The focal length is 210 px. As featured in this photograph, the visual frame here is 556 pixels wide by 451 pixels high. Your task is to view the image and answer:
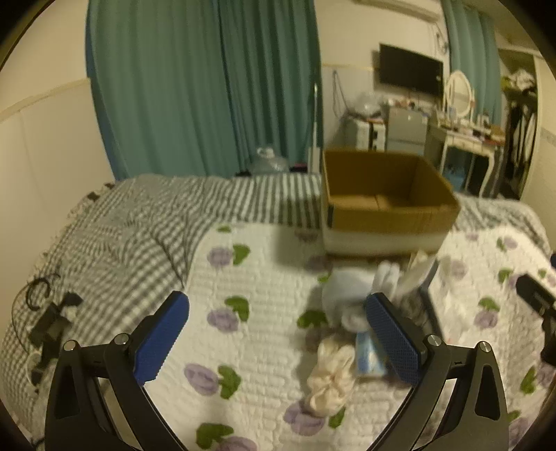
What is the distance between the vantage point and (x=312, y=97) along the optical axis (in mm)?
1771

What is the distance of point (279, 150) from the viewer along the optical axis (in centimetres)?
215.0

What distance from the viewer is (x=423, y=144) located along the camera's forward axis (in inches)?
56.73

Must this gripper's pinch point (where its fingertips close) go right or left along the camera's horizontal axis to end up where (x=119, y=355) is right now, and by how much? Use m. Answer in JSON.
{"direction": "left", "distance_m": 0.054}

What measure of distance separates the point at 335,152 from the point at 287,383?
390 millimetres

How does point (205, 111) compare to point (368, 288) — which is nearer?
point (368, 288)

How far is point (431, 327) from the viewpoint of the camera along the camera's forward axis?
0.152 metres

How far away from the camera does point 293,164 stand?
2.228 m

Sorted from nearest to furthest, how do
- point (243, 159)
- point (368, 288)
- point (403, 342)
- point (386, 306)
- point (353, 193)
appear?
1. point (403, 342)
2. point (386, 306)
3. point (368, 288)
4. point (353, 193)
5. point (243, 159)

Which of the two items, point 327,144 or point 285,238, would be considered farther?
point 327,144

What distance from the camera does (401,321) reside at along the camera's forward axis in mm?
75

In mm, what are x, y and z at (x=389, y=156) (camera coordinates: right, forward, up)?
(230, 370, 155)

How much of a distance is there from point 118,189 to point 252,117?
170.5cm

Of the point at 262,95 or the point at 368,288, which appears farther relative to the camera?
the point at 262,95

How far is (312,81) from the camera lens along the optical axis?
5.501ft

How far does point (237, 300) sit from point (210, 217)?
21.7 cm

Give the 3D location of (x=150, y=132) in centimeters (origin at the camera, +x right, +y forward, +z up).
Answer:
(-66.4, 91.2, 54.0)

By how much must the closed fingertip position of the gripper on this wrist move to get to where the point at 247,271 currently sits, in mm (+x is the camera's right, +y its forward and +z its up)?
(-43, 195, -24)

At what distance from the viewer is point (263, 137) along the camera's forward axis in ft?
6.808

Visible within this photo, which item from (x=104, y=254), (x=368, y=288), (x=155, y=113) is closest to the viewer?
(x=368, y=288)

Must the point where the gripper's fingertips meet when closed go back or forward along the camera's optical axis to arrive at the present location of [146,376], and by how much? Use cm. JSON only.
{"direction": "back", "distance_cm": 7.5}

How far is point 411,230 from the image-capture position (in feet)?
0.859

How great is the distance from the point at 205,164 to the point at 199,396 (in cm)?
161.3

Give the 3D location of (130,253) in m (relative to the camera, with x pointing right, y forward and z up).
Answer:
(-0.247, 0.304, -0.033)

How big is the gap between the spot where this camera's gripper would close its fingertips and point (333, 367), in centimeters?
13.3

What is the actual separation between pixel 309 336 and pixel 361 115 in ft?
5.911

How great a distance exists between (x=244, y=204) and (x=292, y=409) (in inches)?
16.02
